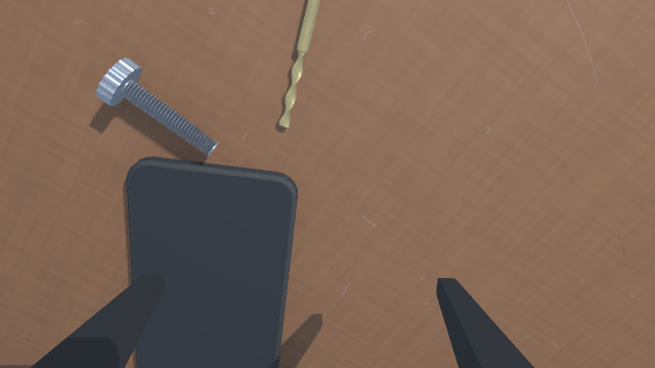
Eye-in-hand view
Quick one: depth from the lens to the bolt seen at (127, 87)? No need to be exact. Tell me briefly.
Looks like 6 in.

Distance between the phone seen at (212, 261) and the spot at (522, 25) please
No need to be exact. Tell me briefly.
About 7 in apart.

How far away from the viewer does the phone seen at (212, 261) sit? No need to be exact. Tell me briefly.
About 8 in from the camera.

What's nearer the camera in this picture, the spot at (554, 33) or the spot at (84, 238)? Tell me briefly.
The spot at (554, 33), by the look of it.

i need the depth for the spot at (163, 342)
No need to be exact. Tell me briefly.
I'd say 9 in.

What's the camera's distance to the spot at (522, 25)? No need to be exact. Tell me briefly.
Depth: 7 in.

